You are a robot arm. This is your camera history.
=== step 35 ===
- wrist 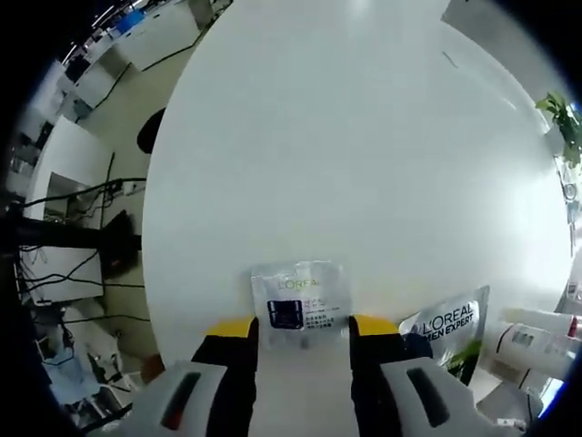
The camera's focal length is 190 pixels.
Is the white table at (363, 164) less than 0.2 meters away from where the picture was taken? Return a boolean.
True
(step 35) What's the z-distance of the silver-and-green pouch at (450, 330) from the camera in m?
0.112 meters.
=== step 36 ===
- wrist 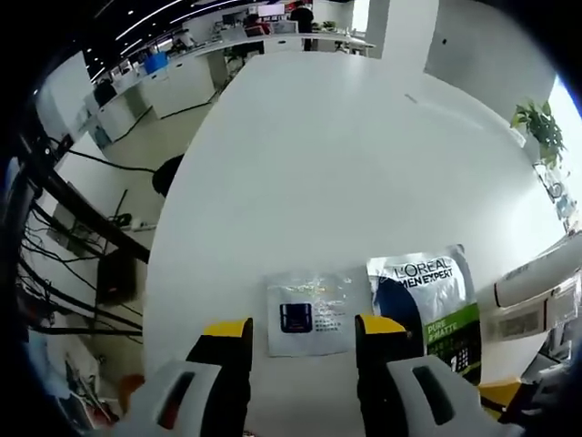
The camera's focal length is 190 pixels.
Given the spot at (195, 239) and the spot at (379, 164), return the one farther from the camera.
The spot at (379, 164).
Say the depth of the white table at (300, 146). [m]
0.218 meters.
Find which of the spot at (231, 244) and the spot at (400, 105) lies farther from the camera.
The spot at (400, 105).
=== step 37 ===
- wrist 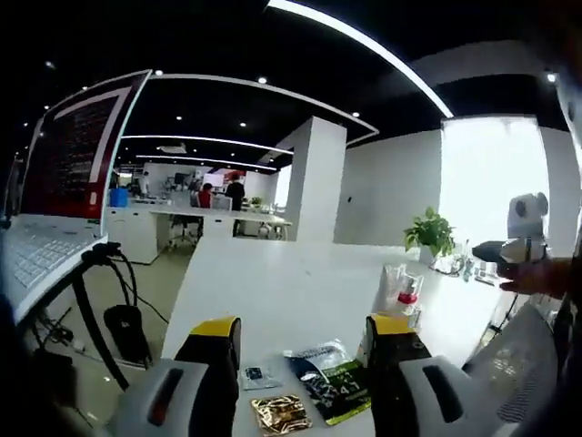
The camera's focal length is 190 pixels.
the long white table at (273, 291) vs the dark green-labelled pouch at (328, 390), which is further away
The long white table.
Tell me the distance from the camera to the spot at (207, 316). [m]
0.346 meters.
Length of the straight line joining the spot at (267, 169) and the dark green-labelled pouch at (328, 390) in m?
5.300 meters.
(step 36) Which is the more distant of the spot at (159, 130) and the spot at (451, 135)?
The spot at (159, 130).
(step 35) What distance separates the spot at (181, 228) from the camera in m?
0.129 meters.
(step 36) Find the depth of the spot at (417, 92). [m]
0.362 meters.
